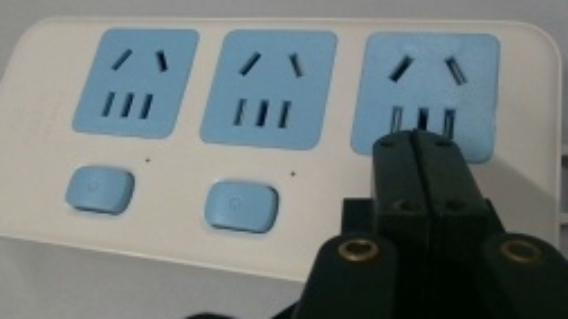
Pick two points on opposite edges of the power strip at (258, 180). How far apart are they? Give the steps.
True size ~ 6.9 cm
Opposite edges: (257, 272), (260, 20)
Size in pixels = sqrt((260 - 257)**2 + (272 - 20)**2) = 252 px
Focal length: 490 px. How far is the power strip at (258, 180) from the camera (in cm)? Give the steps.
Distance = focal length * true size / size in pixels = 490 * 6.9 / 252 = 13.4 cm
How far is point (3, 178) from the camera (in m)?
0.140
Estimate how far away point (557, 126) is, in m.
0.112
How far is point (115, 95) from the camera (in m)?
0.140
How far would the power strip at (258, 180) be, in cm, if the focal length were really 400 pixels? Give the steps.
Distance = focal length * true size / size in pixels = 400 * 6.9 / 252 = 11.0 cm
